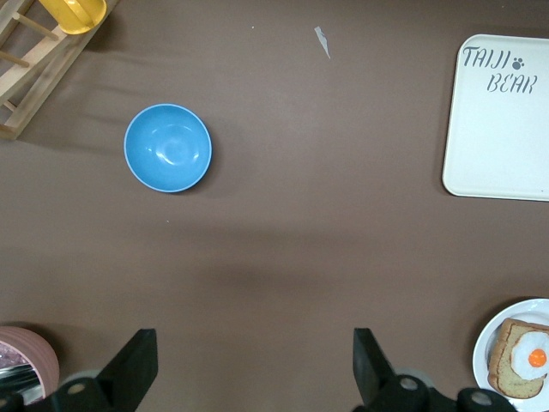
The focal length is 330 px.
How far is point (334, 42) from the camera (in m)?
0.540
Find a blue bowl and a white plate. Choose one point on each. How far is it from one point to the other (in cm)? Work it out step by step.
Blue bowl: pixel (166, 141), depth ≈ 54.5 cm
White plate: pixel (498, 142), depth ≈ 56.5 cm
Gap in the image plane ≈ 56.2 cm
Depth gap = 56.5 - 54.5 = 2.0 cm
Distance = sqrt(gap in the image plane^2 + depth gap^2) = sqrt(56.2^2 + 2.0^2) = 56.2 cm
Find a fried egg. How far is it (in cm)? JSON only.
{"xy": [530, 351], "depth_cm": 58.5}
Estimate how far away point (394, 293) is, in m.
0.603
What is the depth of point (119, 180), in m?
0.566
